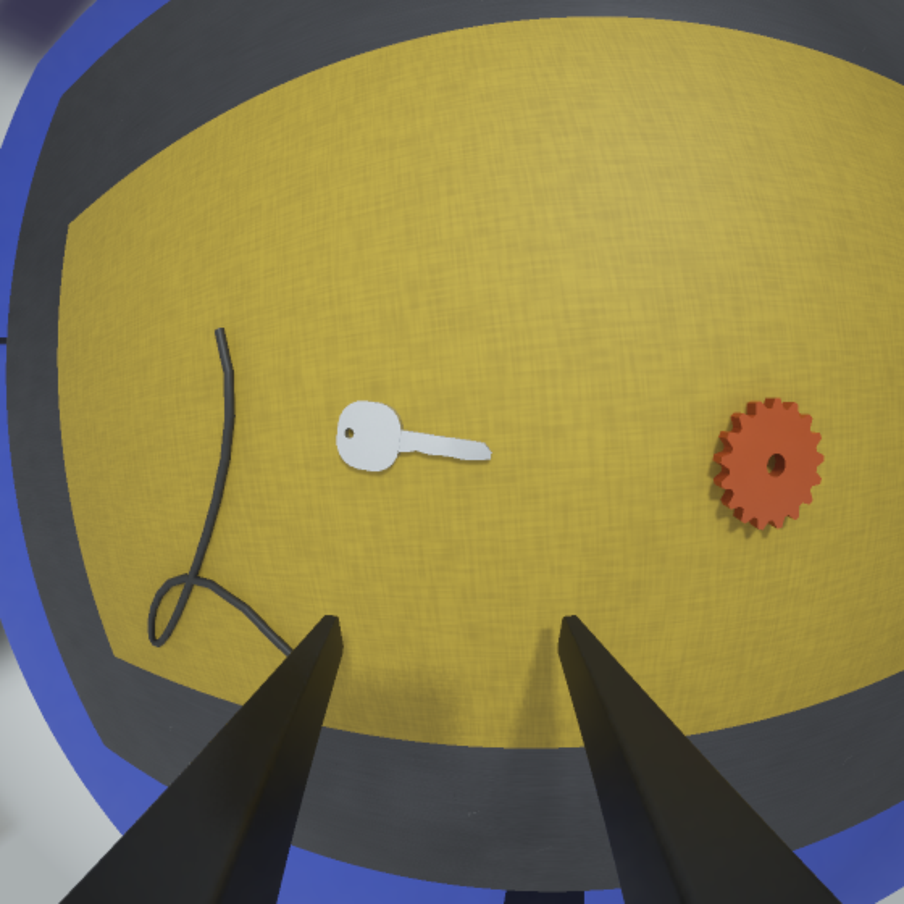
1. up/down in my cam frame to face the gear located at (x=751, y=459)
up
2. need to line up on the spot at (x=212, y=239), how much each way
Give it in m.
left by 0.114 metres, then up by 0.148 metres
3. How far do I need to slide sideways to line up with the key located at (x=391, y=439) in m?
left by 0.021 metres
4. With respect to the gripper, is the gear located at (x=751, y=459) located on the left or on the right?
right
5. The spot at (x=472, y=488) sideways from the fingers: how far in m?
right by 0.008 metres
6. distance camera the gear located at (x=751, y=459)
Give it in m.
0.118 metres
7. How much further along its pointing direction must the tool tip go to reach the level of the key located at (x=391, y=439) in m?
0.036 metres
